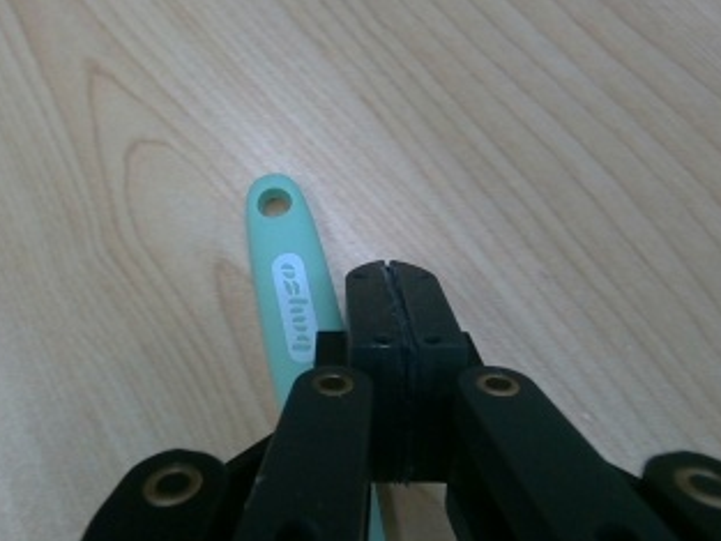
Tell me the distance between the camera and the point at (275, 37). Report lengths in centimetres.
14.1 cm

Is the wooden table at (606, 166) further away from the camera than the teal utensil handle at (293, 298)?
yes

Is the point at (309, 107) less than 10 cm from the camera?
no

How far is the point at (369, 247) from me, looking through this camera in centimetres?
12.1 cm

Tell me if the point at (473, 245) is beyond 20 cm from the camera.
no

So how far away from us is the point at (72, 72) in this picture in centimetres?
13.7 cm

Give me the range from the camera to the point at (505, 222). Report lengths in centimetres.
12.3 cm

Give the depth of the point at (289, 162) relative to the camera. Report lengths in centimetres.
12.8 cm

